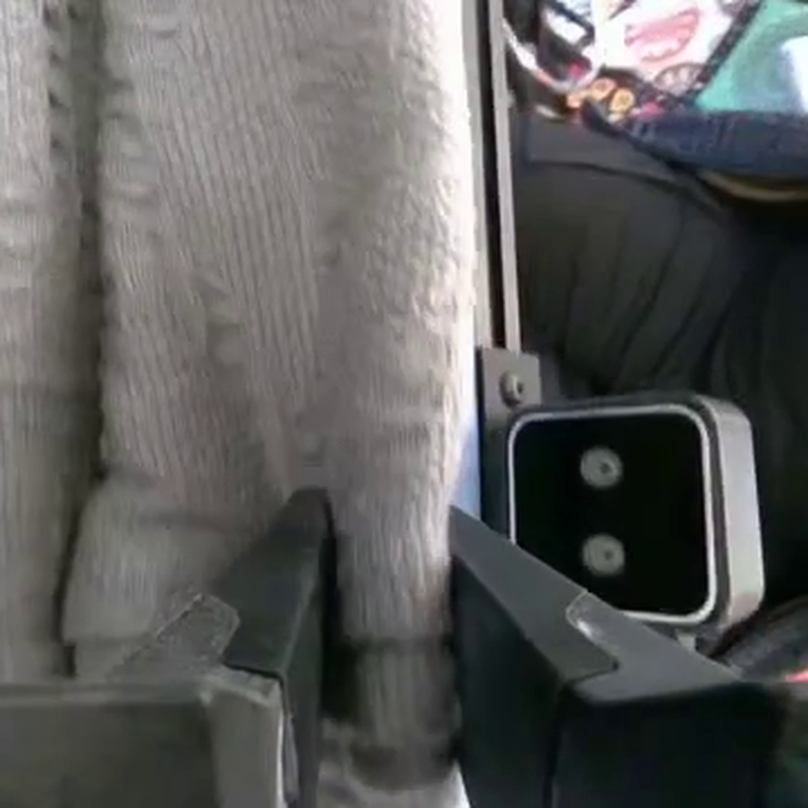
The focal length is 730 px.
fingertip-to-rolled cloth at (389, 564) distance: 2 centimetres
